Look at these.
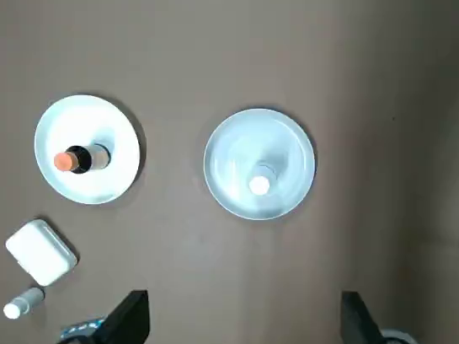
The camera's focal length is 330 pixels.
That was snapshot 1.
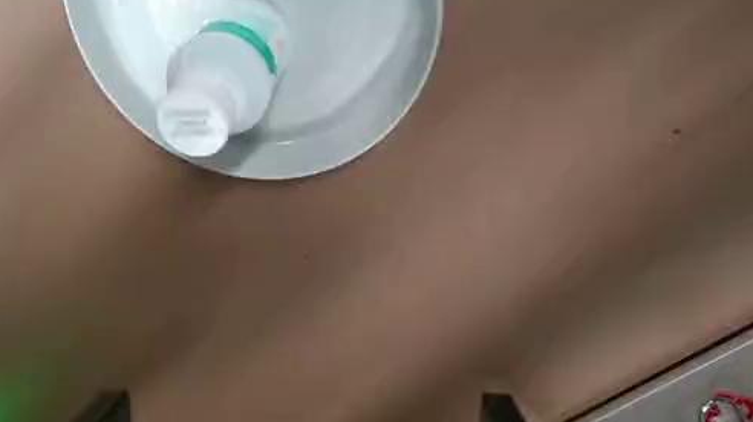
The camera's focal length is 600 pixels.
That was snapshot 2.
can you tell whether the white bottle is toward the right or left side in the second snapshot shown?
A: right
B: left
B

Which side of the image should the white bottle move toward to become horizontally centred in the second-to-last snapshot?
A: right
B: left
A

